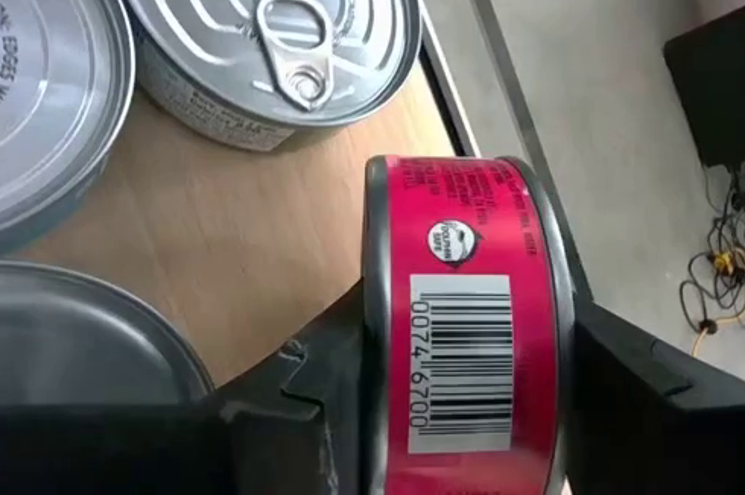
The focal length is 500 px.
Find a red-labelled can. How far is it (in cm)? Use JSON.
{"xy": [467, 274], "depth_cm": 8.1}
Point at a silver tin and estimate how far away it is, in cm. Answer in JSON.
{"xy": [280, 32], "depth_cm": 13.1}
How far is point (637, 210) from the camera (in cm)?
180.9
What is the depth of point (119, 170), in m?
0.131
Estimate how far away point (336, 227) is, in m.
0.165
